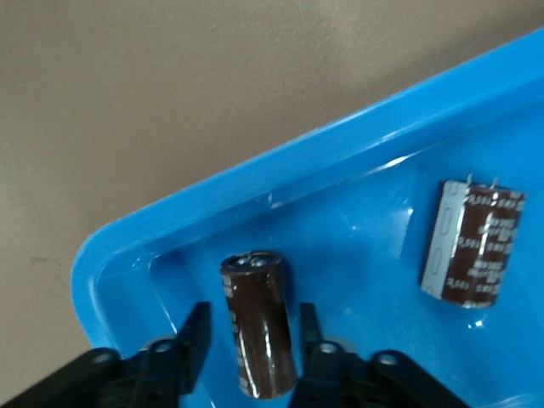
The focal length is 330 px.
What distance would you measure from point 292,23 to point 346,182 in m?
0.073

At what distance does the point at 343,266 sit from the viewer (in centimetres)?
15.5

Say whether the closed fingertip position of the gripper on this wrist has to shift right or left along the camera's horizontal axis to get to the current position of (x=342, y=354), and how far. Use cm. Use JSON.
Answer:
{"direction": "right", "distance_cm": 3.4}

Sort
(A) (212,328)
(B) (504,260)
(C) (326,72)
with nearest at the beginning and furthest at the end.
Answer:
(B) (504,260) < (C) (326,72) < (A) (212,328)

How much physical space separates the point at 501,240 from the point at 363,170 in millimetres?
58

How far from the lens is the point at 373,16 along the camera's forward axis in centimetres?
13.7

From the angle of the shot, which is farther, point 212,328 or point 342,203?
point 212,328

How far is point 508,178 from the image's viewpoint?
136 mm

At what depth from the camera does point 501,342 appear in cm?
15.0

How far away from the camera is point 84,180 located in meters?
0.173

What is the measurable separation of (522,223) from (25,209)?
249 millimetres

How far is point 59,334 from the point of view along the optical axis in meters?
0.194

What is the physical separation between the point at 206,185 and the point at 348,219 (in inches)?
2.60

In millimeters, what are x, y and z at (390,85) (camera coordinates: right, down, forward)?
(50, -52, 141)

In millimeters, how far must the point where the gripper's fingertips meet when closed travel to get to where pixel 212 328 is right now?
24

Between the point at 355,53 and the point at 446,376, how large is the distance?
0.157 meters

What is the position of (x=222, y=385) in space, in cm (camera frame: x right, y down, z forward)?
(-2.9, 9.7, 17.8)

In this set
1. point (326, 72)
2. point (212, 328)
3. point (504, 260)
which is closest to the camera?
point (504, 260)

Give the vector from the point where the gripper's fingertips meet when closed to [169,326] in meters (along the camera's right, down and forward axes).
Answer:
(-0.046, 0.001, 0.010)

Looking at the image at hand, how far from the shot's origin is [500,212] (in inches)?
4.53

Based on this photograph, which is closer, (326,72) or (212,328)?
(326,72)

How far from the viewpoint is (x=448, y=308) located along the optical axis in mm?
151

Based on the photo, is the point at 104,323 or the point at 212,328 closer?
the point at 104,323

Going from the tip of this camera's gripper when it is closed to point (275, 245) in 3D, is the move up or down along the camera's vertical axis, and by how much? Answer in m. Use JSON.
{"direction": "up", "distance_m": 0.044}

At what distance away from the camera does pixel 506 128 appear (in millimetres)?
133

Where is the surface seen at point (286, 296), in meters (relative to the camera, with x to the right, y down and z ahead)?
(0.006, 0.044, 0.163)
